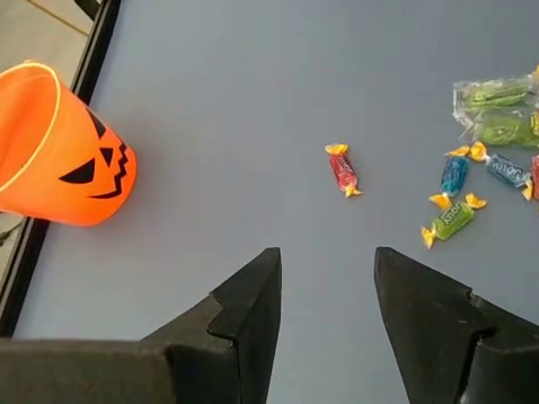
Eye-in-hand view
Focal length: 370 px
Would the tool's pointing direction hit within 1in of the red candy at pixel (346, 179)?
No.

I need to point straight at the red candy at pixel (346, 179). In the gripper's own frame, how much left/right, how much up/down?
Move the gripper 33mm to the right and 30mm down.

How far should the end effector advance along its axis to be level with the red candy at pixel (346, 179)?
207mm or so.

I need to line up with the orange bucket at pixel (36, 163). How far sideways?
About 225mm to the left.

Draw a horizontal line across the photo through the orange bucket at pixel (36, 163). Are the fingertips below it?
Yes.

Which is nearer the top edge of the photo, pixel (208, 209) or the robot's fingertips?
Pixel (208, 209) is closer to the top edge than the robot's fingertips.

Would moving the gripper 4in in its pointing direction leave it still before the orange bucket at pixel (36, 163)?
Yes.

